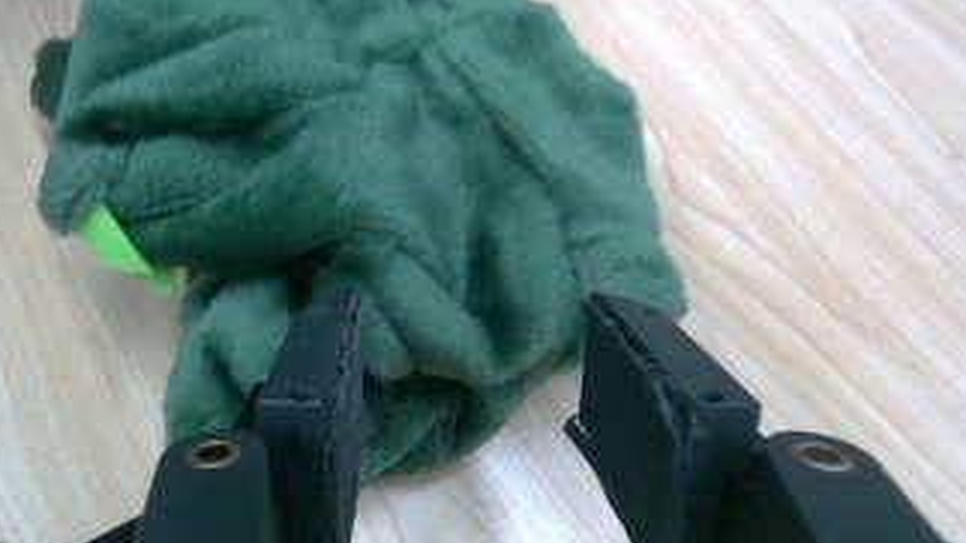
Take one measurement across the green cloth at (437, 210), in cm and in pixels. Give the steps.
Physical size ~ 13.0 cm
Edges: (40, 210), (655, 210)
Size in the image = 655 - 40 = 615 px
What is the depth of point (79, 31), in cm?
13.6
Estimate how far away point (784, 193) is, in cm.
20.2
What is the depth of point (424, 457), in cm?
14.4
